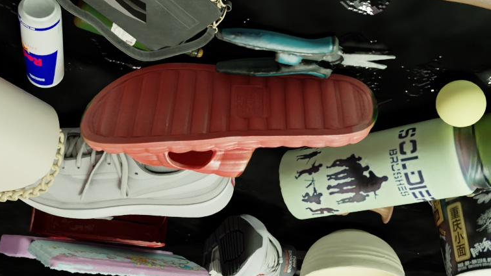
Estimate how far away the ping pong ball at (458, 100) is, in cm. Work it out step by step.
Edges: (435, 103), (486, 103)
Actual size parallel to the image plane ≈ 4.4 cm
Size in pixels = 486 - 435 = 51 px
Focal length ≈ 600 px
Distance = focal length · actual size / size in pixels = 600 · 4.4 / 51 = 51.8 cm
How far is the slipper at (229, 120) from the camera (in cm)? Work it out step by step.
Edges: (86, 107), (370, 132)
Actual size parallel to the image plane ≈ 24.7 cm
Size in pixels = √((370 - 86)² + (132 - 107)²) = 285 px
Distance = focal length · actual size / size in pixels = 600 · 24.7 / 285 = 52.0 cm
